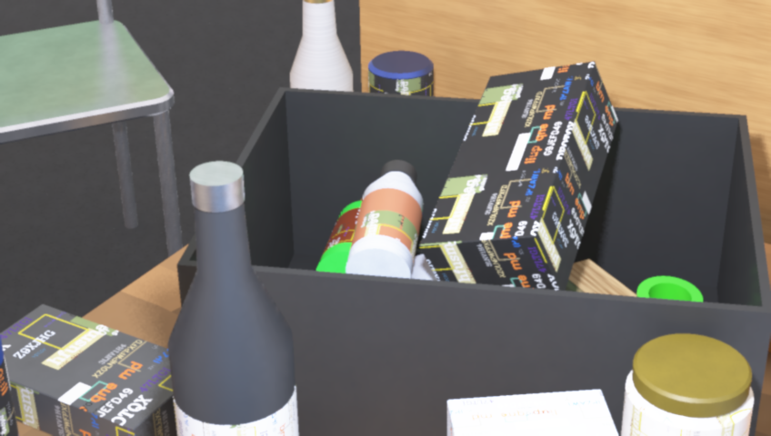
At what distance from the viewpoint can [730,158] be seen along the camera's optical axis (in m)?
1.142

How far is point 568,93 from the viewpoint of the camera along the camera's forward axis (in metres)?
1.039

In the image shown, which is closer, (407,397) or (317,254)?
(407,397)

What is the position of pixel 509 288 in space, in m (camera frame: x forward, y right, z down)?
(0.901, 0.083, 0.047)

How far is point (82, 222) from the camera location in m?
2.886

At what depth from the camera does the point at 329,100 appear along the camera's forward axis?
1179mm

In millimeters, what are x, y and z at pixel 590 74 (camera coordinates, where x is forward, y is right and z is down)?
(1047, 159, -111)

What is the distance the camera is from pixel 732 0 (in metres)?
1.235

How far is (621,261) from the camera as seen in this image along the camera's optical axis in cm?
120.9

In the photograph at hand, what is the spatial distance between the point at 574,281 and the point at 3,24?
3138mm

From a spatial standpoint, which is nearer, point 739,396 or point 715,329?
point 739,396

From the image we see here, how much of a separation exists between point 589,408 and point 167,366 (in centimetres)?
38.8

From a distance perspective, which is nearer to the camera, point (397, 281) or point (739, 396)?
point (739, 396)

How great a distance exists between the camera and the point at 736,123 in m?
1.126

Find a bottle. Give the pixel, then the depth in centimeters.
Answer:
[229, 326], 78.9 centimeters

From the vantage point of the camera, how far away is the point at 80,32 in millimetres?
2598

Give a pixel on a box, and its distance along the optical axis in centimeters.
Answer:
[523, 180], 98.1 centimeters

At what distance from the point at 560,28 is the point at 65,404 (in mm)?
624

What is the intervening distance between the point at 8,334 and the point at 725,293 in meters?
0.588
